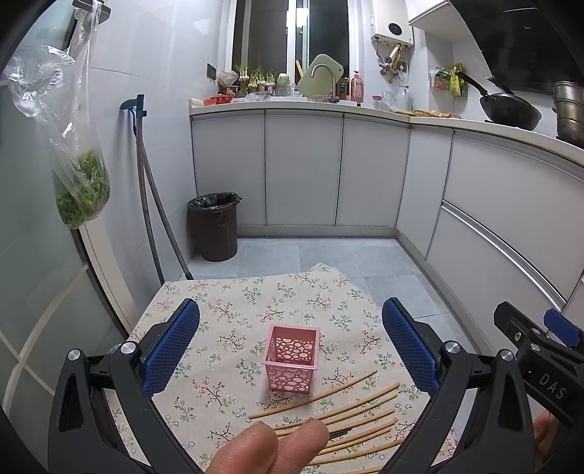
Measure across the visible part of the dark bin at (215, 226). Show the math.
True size ≈ 36.9 cm
Opposite edges: (209, 261), (215, 192)
Size in pixels = √((215 − 209)² + (261 − 192)²) = 69 px
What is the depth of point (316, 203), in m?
1.259
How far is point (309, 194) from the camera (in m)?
1.230
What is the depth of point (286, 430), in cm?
24.9
